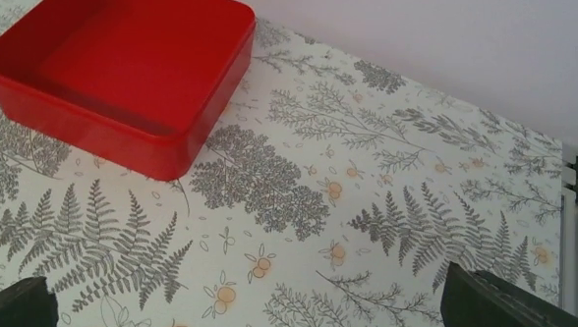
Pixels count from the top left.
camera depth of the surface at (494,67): 43 cm.
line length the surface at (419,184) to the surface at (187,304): 23 cm.
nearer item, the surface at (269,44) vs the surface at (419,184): The surface at (419,184).
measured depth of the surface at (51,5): 37 cm.
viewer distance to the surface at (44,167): 33 cm.
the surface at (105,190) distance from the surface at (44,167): 6 cm.
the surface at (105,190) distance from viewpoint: 33 cm.
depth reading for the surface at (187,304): 30 cm.
